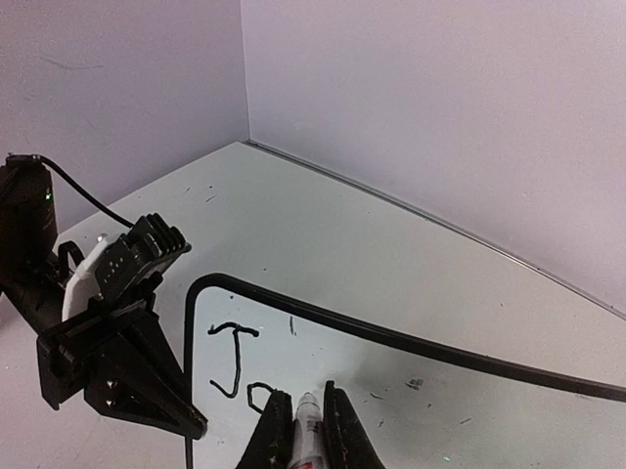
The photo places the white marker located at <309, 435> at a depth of 6.9 centimeters.
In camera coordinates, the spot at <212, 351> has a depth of 16.0 centimeters.
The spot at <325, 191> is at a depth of 59.1 centimeters.
